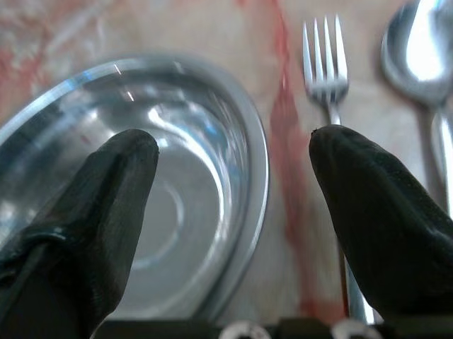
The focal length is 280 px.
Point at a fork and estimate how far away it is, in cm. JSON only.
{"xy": [328, 90], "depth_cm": 15.3}
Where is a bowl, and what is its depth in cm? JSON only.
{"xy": [208, 198], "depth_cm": 14.1}
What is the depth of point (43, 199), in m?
0.165
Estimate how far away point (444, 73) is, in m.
0.128
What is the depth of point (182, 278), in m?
0.125
